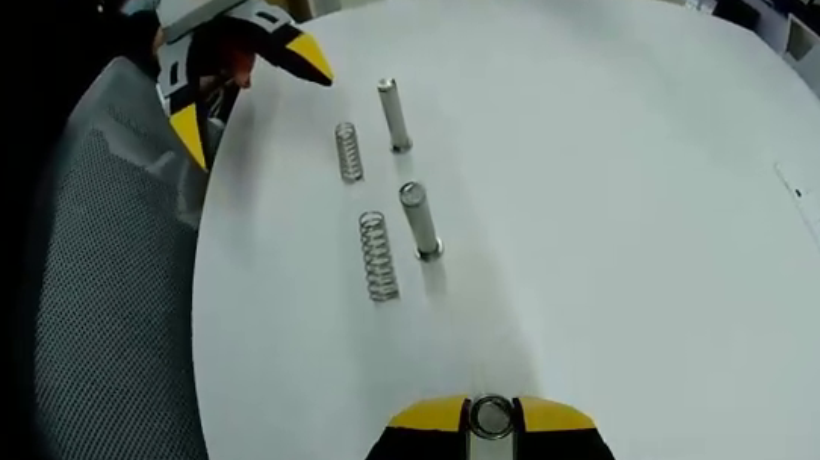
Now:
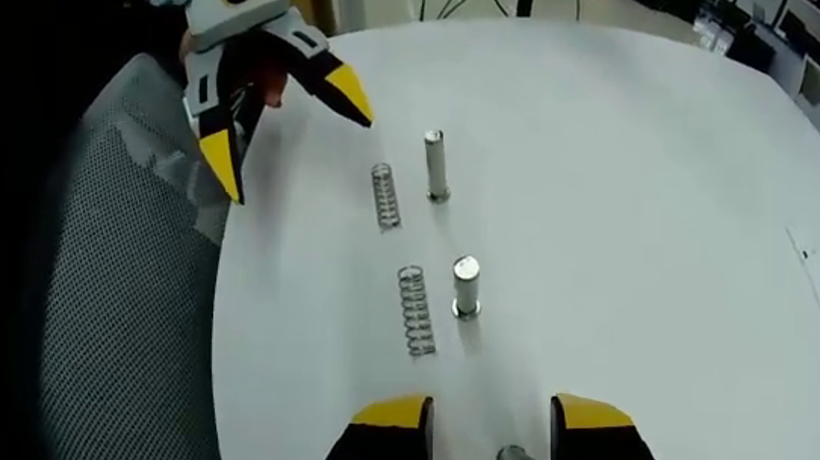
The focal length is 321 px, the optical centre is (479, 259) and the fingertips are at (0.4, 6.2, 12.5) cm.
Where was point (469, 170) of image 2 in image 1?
[435, 129]
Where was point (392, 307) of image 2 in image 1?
[355, 256]
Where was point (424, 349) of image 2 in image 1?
[387, 294]
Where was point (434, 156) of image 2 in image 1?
[391, 105]
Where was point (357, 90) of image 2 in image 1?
[317, 53]
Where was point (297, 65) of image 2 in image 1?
[261, 42]
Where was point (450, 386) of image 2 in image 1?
[413, 331]
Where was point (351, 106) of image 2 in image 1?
[312, 69]
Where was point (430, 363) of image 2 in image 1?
[393, 309]
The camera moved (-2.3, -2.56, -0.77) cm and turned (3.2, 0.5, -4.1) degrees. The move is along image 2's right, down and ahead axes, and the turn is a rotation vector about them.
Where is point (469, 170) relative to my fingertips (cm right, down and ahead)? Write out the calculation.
Same point in image 1: (435, 129)
Lens distortion: too large to triangulate
Estimated depth ≈ 24.5 cm
Right of the camera ≈ -0.7 cm
Down from the camera ≈ -7.0 cm
From the fingertips = (right, down, depth) - fingertips = (-0.7, -7.0, 24.5) - (0.4, 6.2, 12.5) = (-1.1, -13.2, 12.0) cm
Is that point where the fingertips would close? no
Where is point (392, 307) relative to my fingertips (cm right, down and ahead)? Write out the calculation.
Same point in image 1: (355, 256)
Lens distortion: small
Corrected for the turn = (355, 256) rotated by (-3.2, -0.5, 4.1) degrees = (352, 265)
Parallax in y = 265 - 307 = -42 px
Pixels from centre = 265 - 259 = 6 px
Depth = (focal length · move down - pixels from centre · move ahead) / parallax = (321 · (-2.56) - 6 · (-0.77)) / (-42) = (-821.76 - (-4.62)) / (-42) = -817.14 / (-42) = 19.5 cm
Right of the camera = (x - centre x) · depth / focal length = (392 - 479) · 19.5 / 321 = -5.3 cm
Down from the camera = (y - centre y) · depth / focal length = (307 - 259) · 19.5 / 321 = 2.9 cm
From the fingertips = (right, down, depth) - fingertips = (-5.3, 2.9, 19.5) - (0.4, 6.2, 12.5) = (-5.7, -3.3, 7.0) cm
Is that point where the fingertips would close? no
